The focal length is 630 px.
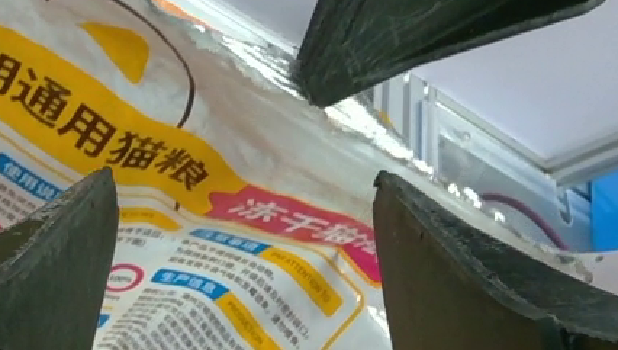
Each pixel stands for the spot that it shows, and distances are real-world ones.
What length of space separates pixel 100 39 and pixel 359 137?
3.07 inches

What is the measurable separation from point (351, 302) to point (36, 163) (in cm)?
12.7

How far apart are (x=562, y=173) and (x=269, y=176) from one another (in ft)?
2.255

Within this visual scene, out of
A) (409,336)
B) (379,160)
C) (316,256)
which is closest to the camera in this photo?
(409,336)

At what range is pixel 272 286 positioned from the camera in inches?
9.88

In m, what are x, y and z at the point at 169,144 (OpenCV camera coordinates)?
(-0.044, -0.010, 0.193)

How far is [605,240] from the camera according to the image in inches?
31.52

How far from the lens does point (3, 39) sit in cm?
17.1

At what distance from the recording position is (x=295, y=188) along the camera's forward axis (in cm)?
19.8

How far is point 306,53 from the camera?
16.7cm

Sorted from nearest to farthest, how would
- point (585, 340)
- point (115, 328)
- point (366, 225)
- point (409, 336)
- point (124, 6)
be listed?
point (585, 340) → point (409, 336) → point (124, 6) → point (366, 225) → point (115, 328)

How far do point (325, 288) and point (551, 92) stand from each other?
54.2cm

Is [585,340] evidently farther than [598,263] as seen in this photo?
No

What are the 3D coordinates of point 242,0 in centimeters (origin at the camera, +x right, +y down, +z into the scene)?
(-6.9, -18.0, 63.1)

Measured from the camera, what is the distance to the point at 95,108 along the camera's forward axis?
0.604 ft

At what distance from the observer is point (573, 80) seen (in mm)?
683

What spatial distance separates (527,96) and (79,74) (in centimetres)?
62.3

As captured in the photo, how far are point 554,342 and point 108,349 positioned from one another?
24.8 centimetres

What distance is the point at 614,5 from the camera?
59.2 cm

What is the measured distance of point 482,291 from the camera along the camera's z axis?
0.288 ft

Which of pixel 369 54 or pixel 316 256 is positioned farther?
pixel 316 256

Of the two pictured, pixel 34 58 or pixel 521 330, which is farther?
pixel 34 58

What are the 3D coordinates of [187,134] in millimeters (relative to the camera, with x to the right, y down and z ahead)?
(-37, -13, 189)
